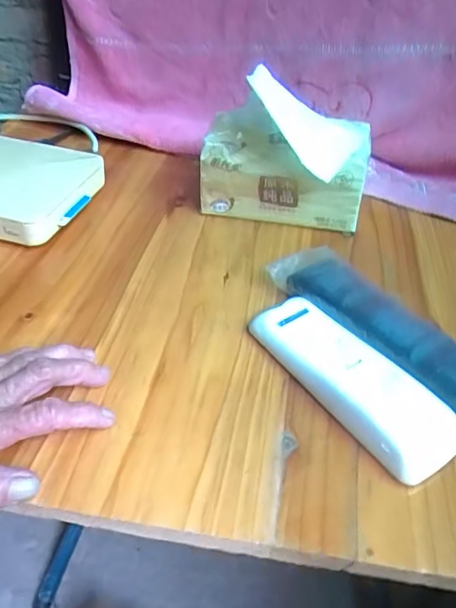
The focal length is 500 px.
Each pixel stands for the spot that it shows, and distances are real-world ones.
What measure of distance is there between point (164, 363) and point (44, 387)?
0.082 m

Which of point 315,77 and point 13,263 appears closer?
point 13,263

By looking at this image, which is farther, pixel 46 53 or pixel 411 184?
pixel 46 53

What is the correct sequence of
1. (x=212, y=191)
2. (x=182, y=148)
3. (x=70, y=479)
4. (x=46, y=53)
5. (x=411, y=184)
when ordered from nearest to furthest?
1. (x=70, y=479)
2. (x=212, y=191)
3. (x=411, y=184)
4. (x=182, y=148)
5. (x=46, y=53)

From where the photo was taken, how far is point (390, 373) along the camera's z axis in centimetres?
31.2

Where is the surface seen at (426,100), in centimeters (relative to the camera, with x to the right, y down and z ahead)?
(20.3, -20.8, 51.1)

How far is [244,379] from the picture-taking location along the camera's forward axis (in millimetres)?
340

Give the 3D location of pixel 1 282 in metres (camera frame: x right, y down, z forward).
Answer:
(-0.188, -0.018, 0.416)

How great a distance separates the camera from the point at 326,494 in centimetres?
27.8

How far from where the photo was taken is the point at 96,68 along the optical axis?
0.666 meters

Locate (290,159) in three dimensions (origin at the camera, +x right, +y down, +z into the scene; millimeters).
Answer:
(57, -132, 460)

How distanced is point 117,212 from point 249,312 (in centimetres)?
19.8

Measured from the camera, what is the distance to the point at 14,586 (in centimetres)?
75.2

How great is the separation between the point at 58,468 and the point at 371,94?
47.0 centimetres

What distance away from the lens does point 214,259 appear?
1.447 feet

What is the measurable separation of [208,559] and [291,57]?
2.405ft

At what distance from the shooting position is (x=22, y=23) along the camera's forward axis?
2.589 feet

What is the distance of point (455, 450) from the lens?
29.0cm

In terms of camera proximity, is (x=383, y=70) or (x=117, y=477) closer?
(x=117, y=477)

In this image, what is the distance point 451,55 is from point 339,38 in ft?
0.378

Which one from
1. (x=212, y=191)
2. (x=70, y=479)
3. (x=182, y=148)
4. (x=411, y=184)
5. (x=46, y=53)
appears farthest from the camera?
(x=46, y=53)

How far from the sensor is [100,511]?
0.873 ft

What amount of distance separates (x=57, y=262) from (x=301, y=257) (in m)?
0.213
